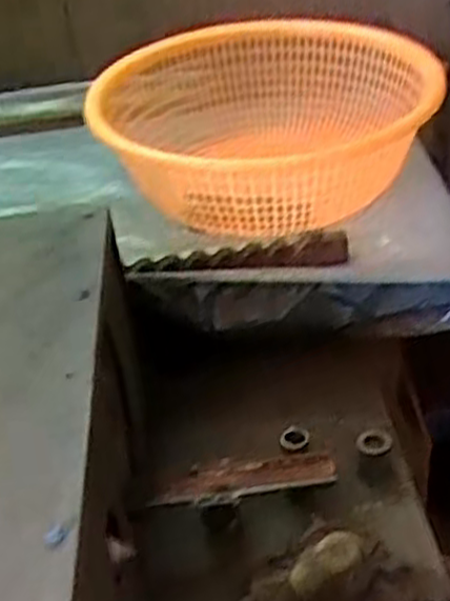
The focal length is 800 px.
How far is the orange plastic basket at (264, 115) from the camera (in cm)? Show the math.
Endpoints: (82, 115), (446, 94)
Physical span ≈ 45.3 cm
Apparent span = sqrt((446 - 82)^2 + (115 - 94)^2) = 365 px
Depth = focal length * physical span / apparent span = 800 * 45.3 / 365 = 99.3 cm
